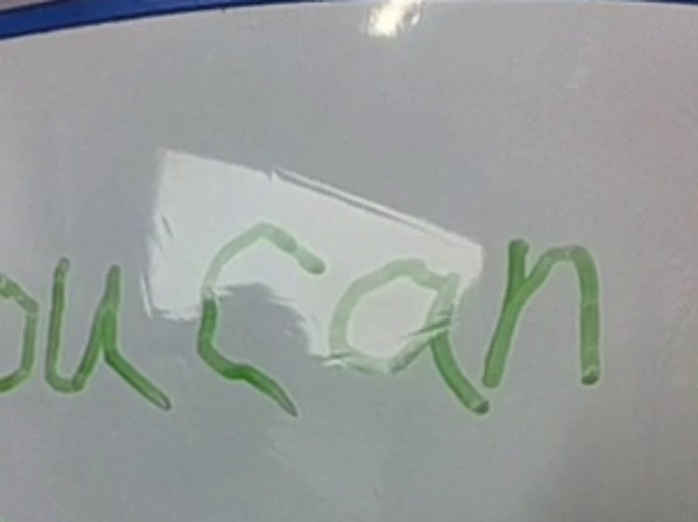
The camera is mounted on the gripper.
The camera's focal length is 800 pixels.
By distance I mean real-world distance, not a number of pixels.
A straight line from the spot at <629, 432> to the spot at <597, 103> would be 5.0 cm long.
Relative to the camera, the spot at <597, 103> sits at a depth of 11.4 cm.
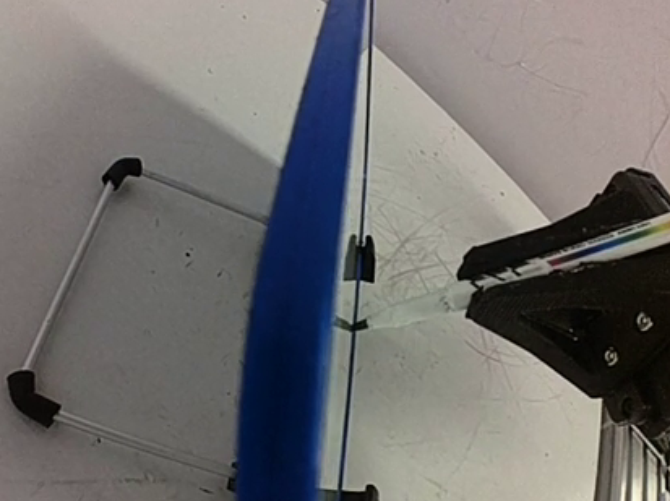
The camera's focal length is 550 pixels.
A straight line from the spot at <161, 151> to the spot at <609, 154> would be 56.9 cm long.
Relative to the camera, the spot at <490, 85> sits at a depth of 68.7 cm.
